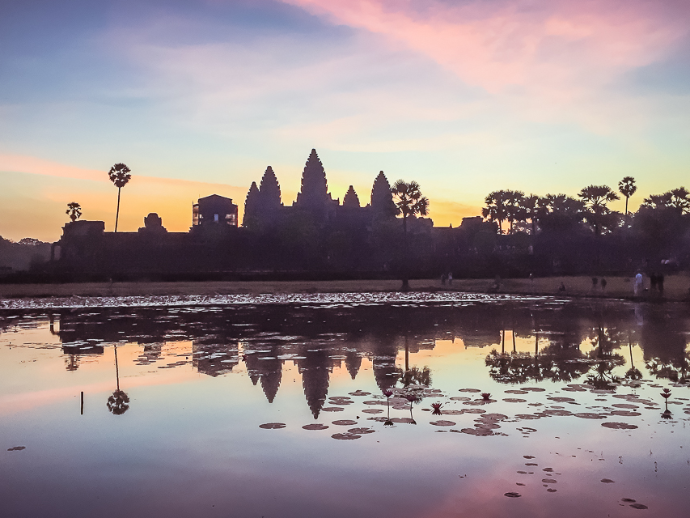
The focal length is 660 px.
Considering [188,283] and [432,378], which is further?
[188,283]

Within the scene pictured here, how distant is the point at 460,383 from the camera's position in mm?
11443

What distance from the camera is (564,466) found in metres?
6.72

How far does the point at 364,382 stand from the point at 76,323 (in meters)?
15.9

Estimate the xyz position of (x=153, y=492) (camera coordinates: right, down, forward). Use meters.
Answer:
(-1.80, 2.19, 6.13)

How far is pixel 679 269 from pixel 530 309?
38260 mm

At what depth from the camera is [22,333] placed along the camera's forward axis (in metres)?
20.4

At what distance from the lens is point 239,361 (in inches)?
553

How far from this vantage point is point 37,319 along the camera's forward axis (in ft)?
85.0

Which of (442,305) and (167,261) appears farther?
(167,261)

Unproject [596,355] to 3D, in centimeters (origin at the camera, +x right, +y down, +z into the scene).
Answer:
(545, 210, 1436)

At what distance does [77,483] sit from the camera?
20.9ft

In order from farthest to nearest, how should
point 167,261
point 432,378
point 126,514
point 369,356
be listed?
point 167,261 > point 369,356 > point 432,378 > point 126,514

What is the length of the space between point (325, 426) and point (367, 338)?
30.8 feet

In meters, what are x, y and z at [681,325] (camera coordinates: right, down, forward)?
(10.23, 2.03, 20.22)

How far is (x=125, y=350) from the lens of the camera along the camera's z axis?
15926 mm

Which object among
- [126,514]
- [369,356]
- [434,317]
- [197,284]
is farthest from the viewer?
[197,284]

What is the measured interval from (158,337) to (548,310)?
16626 mm

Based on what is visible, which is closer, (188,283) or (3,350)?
(3,350)

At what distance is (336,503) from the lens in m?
5.81

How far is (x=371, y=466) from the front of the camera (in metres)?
6.81

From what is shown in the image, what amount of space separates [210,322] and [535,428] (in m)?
16.8

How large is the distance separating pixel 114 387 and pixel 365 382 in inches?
172
